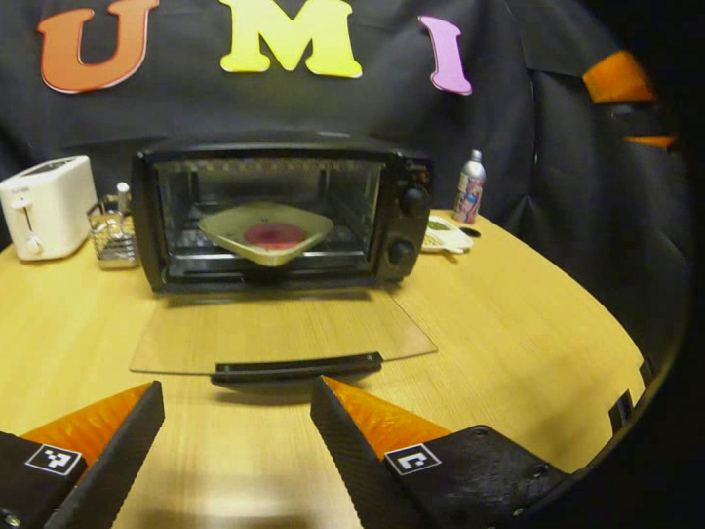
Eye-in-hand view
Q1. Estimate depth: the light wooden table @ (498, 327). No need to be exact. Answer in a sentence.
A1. That's 37 cm.

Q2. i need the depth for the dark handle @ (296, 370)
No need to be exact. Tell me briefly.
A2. Depth: 22 cm.

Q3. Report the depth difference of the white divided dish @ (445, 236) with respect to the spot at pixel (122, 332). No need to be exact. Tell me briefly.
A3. About 31 cm.

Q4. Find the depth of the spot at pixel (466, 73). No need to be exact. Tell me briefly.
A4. About 72 cm from the camera.

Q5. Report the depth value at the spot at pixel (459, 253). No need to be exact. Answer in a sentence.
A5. The spot at pixel (459, 253) sits about 54 cm away.

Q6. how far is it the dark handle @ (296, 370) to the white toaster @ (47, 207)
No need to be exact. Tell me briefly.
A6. Looks like 43 cm.

